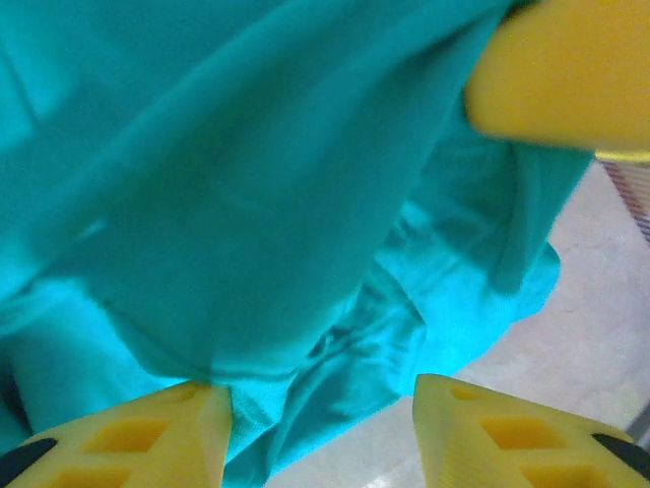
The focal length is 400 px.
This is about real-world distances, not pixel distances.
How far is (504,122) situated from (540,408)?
5.2 centimetres

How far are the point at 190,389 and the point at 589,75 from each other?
0.296 feet

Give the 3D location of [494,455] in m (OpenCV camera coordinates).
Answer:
(0.026, 0.031, 0.058)

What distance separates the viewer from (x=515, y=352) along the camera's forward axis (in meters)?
0.35

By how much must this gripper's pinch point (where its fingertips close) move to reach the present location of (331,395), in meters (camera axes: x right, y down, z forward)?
(0.004, 0.025, 0.067)

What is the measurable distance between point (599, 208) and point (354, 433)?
45.4cm

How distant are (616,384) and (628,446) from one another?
430 mm

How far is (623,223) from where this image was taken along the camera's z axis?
524 millimetres

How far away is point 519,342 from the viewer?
0.35 metres

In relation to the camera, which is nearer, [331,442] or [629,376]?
[331,442]

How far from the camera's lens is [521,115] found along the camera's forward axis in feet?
0.22

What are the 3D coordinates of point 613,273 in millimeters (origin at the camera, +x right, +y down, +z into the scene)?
(349, 34, 467)

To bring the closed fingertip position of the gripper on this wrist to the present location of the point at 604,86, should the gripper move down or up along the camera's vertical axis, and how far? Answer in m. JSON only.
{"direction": "up", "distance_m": 0.059}

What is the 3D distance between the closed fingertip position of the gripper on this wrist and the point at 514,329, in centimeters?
31.9

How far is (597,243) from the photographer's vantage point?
1.560 feet

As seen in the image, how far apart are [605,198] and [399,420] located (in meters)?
0.45

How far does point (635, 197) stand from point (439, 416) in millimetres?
697

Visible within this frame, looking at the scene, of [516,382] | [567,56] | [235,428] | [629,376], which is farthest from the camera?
[629,376]

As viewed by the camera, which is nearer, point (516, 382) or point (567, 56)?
point (567, 56)

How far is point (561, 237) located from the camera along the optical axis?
1.459 ft

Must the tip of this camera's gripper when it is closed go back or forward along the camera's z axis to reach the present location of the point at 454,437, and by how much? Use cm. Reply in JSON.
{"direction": "back", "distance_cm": 2.4}

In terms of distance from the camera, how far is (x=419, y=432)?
0.299 feet

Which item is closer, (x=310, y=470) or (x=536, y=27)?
(x=536, y=27)

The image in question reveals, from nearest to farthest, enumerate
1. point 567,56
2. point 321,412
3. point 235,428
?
point 567,56, point 235,428, point 321,412

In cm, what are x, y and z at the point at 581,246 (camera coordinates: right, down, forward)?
(30.3, 0.1, 45.6)

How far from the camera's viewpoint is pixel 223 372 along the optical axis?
0.08 m

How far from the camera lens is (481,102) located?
7.1cm
